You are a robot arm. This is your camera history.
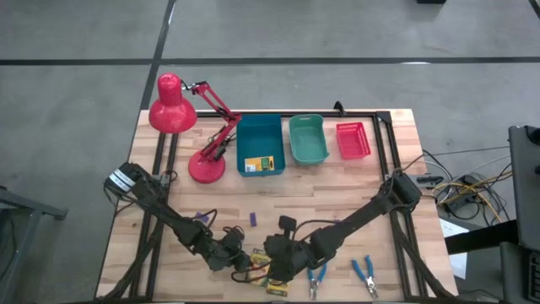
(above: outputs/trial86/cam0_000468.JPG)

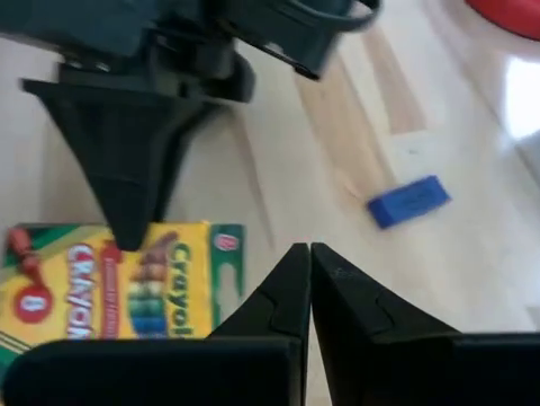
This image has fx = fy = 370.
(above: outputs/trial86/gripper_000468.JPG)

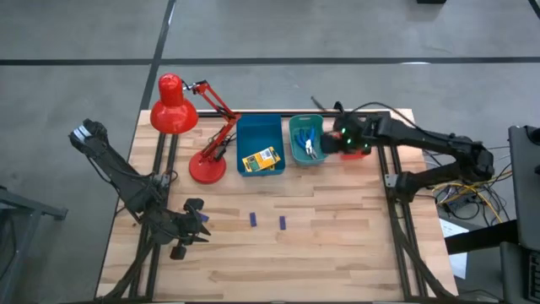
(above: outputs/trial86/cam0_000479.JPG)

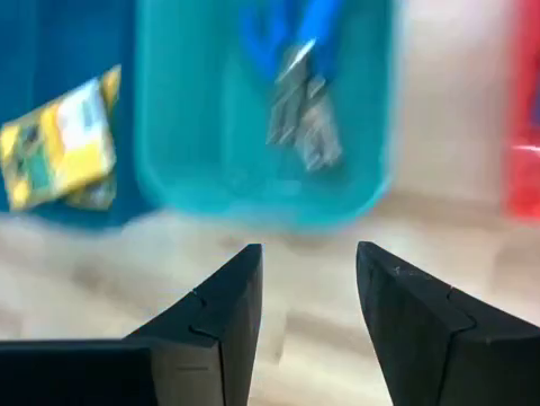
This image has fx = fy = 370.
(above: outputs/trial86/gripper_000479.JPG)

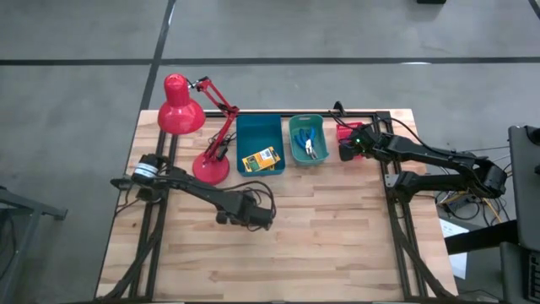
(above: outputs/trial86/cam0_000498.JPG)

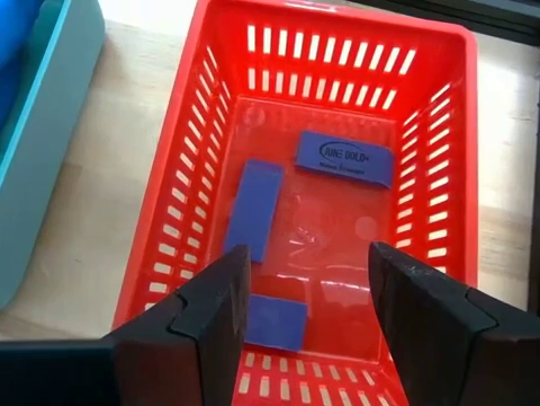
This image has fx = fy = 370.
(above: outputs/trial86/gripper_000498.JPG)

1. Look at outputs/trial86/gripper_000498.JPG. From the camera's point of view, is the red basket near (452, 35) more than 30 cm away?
no
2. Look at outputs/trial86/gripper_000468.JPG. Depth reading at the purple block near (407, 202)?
22.3 cm
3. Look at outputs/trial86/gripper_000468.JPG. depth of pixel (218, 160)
23.2 cm
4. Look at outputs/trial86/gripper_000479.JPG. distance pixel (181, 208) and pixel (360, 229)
12.0 cm
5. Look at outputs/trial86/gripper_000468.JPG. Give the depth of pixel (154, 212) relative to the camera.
17.7 cm
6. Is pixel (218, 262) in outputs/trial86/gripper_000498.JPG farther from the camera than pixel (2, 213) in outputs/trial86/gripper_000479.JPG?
no
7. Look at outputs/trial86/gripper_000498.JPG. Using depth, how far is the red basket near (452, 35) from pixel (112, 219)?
17.5 cm
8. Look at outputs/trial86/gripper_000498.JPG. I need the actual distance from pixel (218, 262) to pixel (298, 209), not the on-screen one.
9.6 cm
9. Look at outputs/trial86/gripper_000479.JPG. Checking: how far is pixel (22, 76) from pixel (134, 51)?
18.1 cm
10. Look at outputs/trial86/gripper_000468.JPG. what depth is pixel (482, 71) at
28.9 cm
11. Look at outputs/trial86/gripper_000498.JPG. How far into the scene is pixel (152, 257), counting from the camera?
12.8 cm
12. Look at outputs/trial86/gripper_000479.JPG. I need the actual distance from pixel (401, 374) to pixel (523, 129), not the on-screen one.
19.7 cm
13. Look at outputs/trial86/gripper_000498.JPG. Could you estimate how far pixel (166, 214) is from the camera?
13.5 cm
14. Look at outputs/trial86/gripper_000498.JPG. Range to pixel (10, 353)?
3.5 cm
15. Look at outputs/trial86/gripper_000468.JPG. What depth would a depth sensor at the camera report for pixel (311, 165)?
23.6 cm
